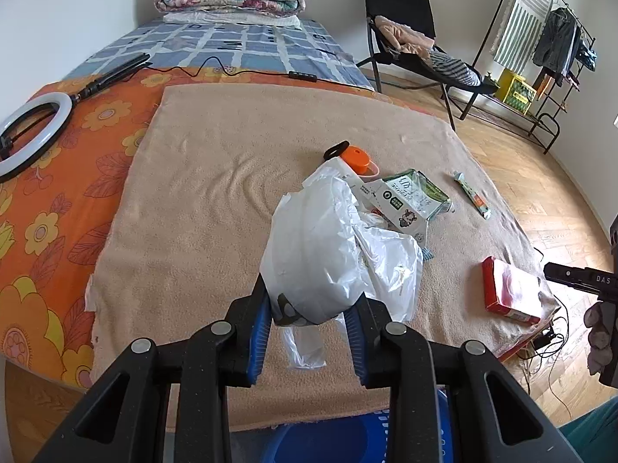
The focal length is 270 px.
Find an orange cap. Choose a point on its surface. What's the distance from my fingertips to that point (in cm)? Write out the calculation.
Where the fingertips would meet: pixel (306, 279), depth ≈ 13.1 cm
Orange cap: pixel (355, 156), depth ≈ 36.7 cm
Forward = object depth - fingertip depth = 36.7 - 13.1 = 23.6 cm
Right of the fingertips ≈ 6.8 cm
Down from the fingertips ≈ -11.0 cm
Straight-line distance = √(forward² + right² + down²) = √(23.6² + 6.8² + (-11.0)²) = 26.9 cm
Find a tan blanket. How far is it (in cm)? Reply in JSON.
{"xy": [219, 154], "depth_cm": 33.8}
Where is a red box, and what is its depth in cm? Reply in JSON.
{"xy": [512, 291], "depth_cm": 28.9}
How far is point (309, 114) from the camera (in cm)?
45.5
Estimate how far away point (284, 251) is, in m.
0.09
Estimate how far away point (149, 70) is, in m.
0.50
